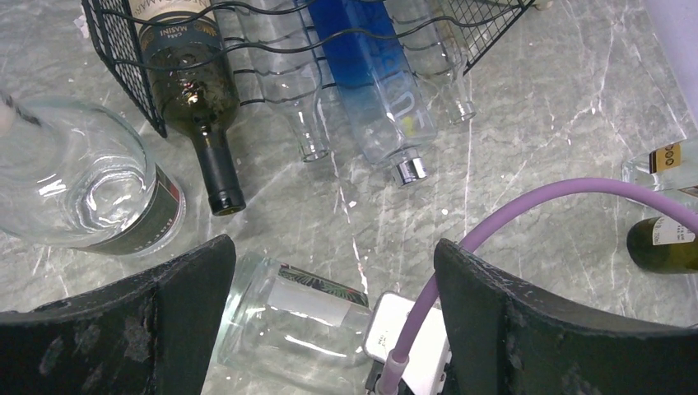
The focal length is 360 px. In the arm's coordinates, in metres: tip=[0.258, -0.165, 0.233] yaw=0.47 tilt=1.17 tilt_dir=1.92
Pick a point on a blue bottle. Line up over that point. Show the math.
Blue bottle: pixel (393, 127)
Where the gripper would land: (282, 272)
Gap right in the picture ≈ 0.088 m
Gap up in the picture ≈ 0.132 m
Picture right, in the arm's axes = (cos(yaw), sin(yaw)) = (cos(0.47), sin(0.47)) = (0.892, 0.453)
Picture up, in the arm's axes = (-sin(yaw), cos(yaw)) = (-0.453, 0.892)
Move = gap right × picture right + gap up × picture up = 0.088 × (0.892, 0.453) + 0.132 × (-0.453, 0.892) = (0.019, 0.158) m
New position = tip + move = (0.258, -0.165) + (0.019, 0.158) = (0.277, -0.007) m
Length of the move = √(0.019² + 0.158²) = 0.159 m
Lined up to begin with (within 0.02 m)? 0.159 ≥ 0.02, so no
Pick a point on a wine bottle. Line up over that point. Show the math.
Wine bottle: pixel (195, 92)
Where the gripper would land: (282, 272)
Gap right in the picture ≈ -0.091 m
Gap up in the picture ≈ 0.146 m
Picture right, in the arm's axes = (cos(yaw), sin(yaw)) = (cos(0.47), sin(0.47)) = (0.892, 0.453)
Picture up, in the arm's axes = (-sin(yaw), cos(yaw)) = (-0.453, 0.892)
Move = gap right × picture right + gap up × picture up = -0.091 × (0.892, 0.453) + 0.146 × (-0.453, 0.892) = (-0.147, 0.089) m
New position = tip + move = (0.258, -0.165) + (-0.147, 0.089) = (0.111, -0.076) m
Length of the move = √((-0.147)² + 0.089²) = 0.172 m
Lined up to begin with (within 0.02 m)? 0.172 ≥ 0.02, so no
